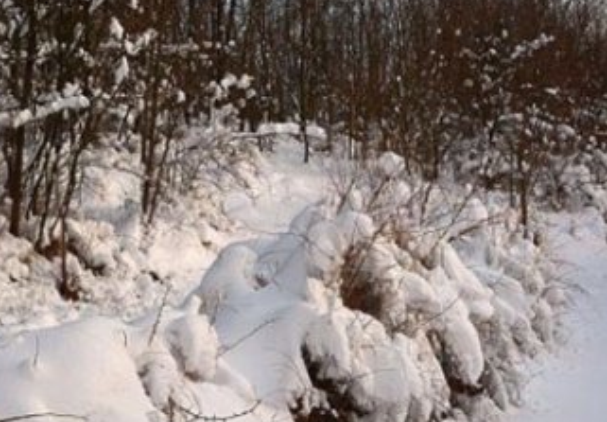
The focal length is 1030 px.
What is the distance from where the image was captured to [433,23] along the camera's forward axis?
18.7 metres

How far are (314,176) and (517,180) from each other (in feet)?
11.0

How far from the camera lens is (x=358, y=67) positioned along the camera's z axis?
18.7m

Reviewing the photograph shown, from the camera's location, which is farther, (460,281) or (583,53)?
(583,53)

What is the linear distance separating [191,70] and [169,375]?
829 centimetres

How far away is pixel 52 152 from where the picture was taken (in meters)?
8.78

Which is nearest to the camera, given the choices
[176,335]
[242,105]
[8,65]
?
[176,335]

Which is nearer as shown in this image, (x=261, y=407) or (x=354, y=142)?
(x=261, y=407)

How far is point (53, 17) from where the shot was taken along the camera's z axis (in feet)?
27.7

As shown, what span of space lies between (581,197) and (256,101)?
234 inches

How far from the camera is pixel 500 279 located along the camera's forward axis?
24.3 feet

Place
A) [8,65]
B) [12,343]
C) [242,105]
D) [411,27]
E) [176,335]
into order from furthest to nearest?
1. [411,27]
2. [242,105]
3. [8,65]
4. [176,335]
5. [12,343]

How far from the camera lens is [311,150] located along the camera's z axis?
16871 millimetres

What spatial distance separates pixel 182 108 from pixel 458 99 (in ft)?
25.0

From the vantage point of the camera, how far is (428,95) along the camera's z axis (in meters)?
17.0

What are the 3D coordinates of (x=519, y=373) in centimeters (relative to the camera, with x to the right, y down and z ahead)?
(134, 101, 643)

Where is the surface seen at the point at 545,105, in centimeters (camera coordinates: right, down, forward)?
(416, -182, 1789)

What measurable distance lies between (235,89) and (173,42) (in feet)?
16.6

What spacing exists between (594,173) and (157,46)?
12.1 metres

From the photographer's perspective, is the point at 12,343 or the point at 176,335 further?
the point at 176,335

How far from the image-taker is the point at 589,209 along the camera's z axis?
1755cm

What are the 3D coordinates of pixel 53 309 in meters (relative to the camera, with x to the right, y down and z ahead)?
(-1.80, 0.71, 7.32)

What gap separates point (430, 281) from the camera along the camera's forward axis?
622 cm
